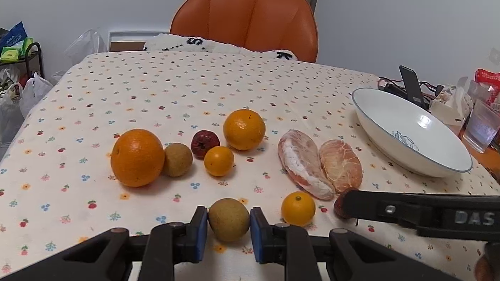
Would a block dropped immediately to the image-right of the small orange seen at x=219, y=159 crowd the space between the small orange seen at x=219, y=159 and the large orange seen at x=137, y=154?

no

Suppose the robot picks up the small orange seen at x=219, y=159, then the large orange seen at x=137, y=154. Which way does its hand move between the picks, left or right?

left

If the camera were level and pointing due south, would the white bowl seen at x=414, y=139 be toward the east or west?

west

Suppose the image is mirrored across its vertical midline. Is the white bowl seen at x=414, y=139 then right or left of centre?

left

